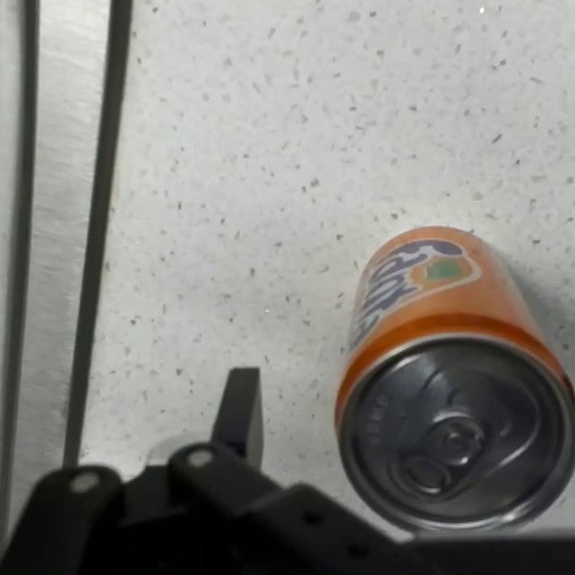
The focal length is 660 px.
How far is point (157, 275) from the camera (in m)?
0.254
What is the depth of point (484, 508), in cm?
15.2
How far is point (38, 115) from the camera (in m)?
0.232
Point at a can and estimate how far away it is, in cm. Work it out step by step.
Position in the image: (457, 415)
Opposite edges: (341, 379), (566, 376)
Span in pixels = √((566 − 341)² + (379 − 376)²) = 225 px
Real span ≈ 5.0 cm
Distance = focal length × real span ÷ span in pixels = 660 × 5.0 ÷ 225 = 14.7 cm
